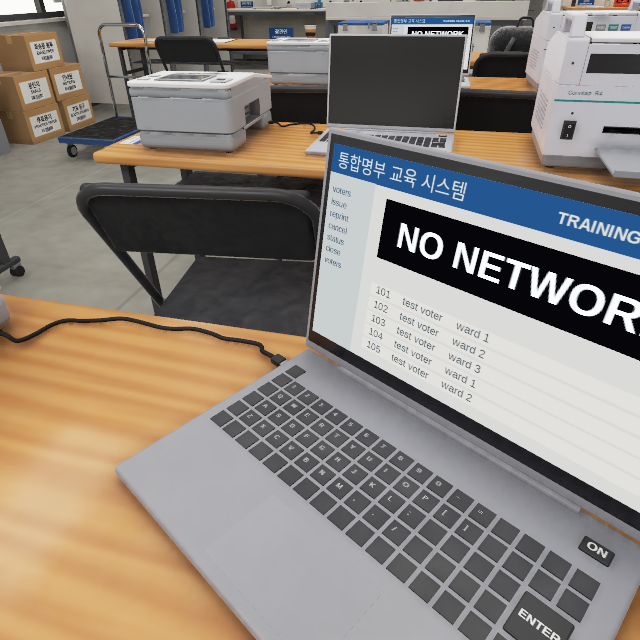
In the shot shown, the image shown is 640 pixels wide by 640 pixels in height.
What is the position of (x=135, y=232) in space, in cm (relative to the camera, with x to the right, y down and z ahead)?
(-34.9, -16.5, 95.0)

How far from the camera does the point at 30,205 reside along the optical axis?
3031 millimetres

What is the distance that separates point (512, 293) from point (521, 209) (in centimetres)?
6.4

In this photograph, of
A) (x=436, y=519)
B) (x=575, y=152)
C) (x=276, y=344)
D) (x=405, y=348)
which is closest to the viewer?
(x=436, y=519)

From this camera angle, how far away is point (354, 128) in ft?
4.76

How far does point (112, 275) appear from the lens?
7.476 feet

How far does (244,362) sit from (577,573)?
377mm

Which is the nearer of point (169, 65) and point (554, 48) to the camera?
point (554, 48)

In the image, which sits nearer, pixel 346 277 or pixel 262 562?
pixel 262 562

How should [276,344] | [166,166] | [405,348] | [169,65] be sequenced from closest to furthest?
[405,348]
[276,344]
[166,166]
[169,65]

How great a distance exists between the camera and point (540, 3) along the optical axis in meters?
8.81

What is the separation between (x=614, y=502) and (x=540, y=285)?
17.1 cm

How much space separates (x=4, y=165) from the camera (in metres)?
3.73

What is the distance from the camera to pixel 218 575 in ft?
1.18

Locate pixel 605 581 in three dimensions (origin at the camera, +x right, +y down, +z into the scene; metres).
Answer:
(0.200, 0.183, 0.353)

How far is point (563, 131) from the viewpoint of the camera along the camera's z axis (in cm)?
110.6

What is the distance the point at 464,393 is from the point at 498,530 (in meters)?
0.11

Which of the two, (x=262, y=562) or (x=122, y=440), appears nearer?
(x=262, y=562)

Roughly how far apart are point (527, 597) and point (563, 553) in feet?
0.17

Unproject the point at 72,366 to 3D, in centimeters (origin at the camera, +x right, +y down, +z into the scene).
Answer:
(-28.7, 5.4, 58.2)

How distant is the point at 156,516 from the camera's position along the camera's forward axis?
0.40 meters

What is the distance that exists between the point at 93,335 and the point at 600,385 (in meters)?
0.56

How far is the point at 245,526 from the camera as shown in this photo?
0.39 m
